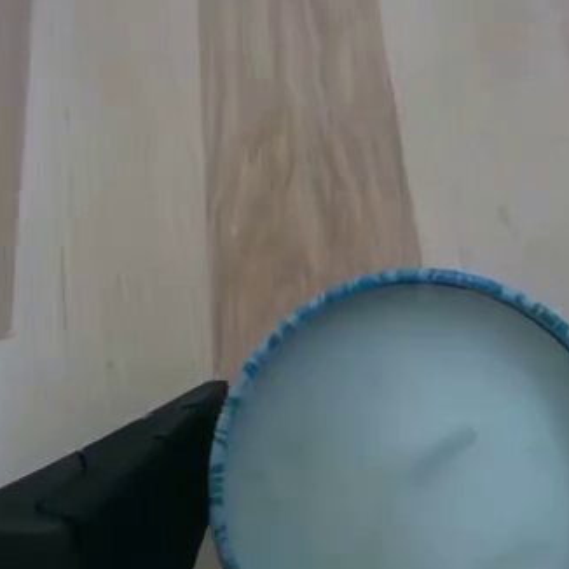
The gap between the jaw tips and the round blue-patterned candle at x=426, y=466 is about 32 mm.
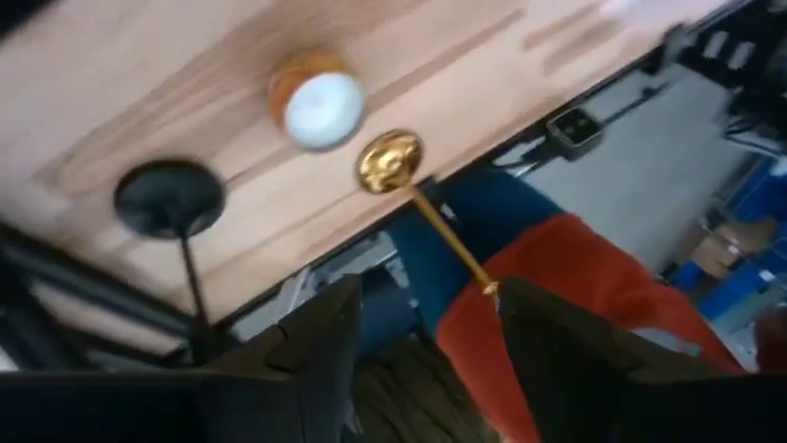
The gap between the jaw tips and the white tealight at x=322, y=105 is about 177 mm.
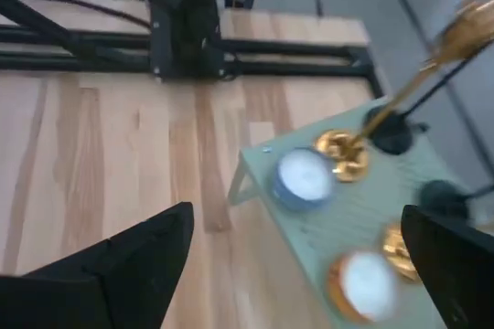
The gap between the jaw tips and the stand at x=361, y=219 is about 223 mm.
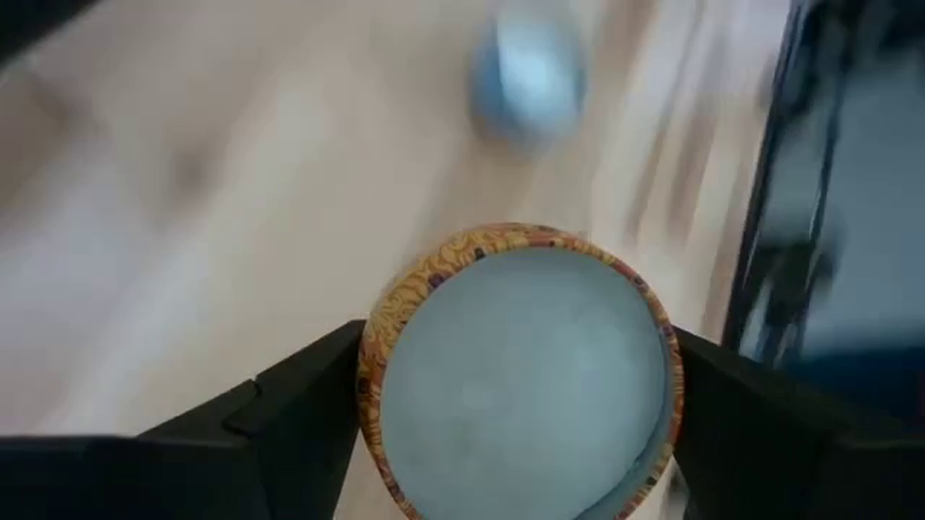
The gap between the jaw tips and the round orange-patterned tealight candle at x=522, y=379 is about 21 mm.
